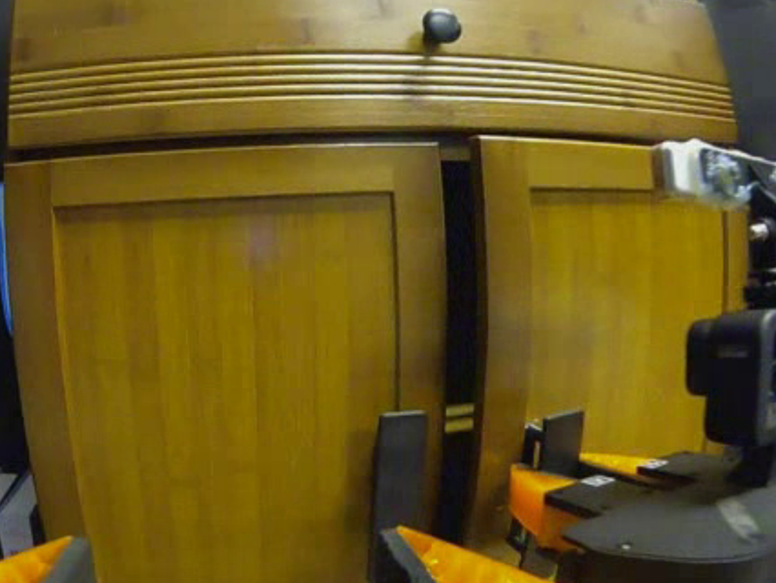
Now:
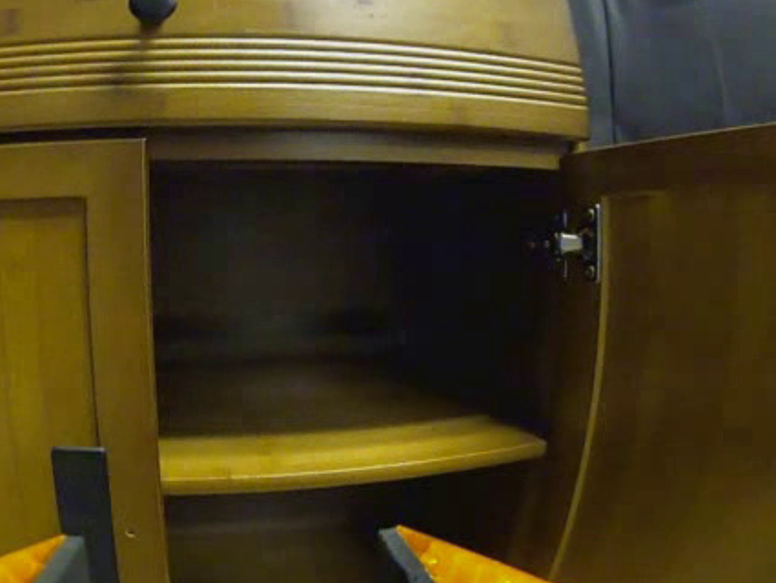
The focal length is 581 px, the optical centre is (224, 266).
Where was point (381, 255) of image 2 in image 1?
hidden
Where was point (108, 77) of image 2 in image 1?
[402, 87]
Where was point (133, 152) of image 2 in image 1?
[430, 154]
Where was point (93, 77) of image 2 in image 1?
[390, 87]
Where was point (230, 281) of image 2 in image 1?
hidden
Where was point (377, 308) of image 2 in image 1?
hidden
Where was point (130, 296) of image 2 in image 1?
[430, 280]
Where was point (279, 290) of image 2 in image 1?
hidden
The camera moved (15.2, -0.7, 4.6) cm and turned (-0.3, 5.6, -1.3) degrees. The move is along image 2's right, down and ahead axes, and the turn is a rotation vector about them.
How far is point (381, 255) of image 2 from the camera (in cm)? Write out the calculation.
Match in image 1: hidden, so can't triangulate
Depth ≈ 74.3 cm
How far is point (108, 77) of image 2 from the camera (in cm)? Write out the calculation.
Match in image 1: (402, 87)
Lens distortion: too large to triangulate
Depth ≈ 31.6 cm
